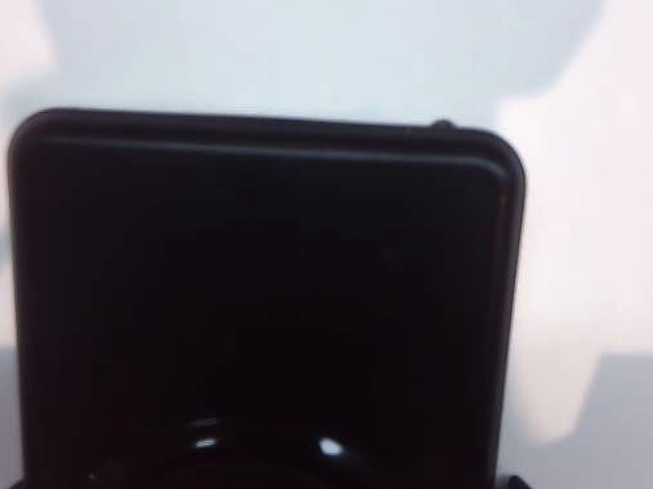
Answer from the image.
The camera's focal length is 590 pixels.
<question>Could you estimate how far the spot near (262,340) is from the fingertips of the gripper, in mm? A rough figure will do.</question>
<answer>30 mm, roughly.</answer>
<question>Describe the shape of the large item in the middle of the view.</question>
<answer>Rectangular with rounded corners</answer>
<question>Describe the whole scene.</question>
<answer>A black, flat-looking object with rounded corners fills much of the view against a pale background. It has a small bump on its top edge and a curved, shiny part with bright reflections near the bottom. Soft grey shadows fall across the pale surface, and the picture is rather blurry.</answer>
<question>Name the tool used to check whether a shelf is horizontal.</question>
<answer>A spirit level</answer>
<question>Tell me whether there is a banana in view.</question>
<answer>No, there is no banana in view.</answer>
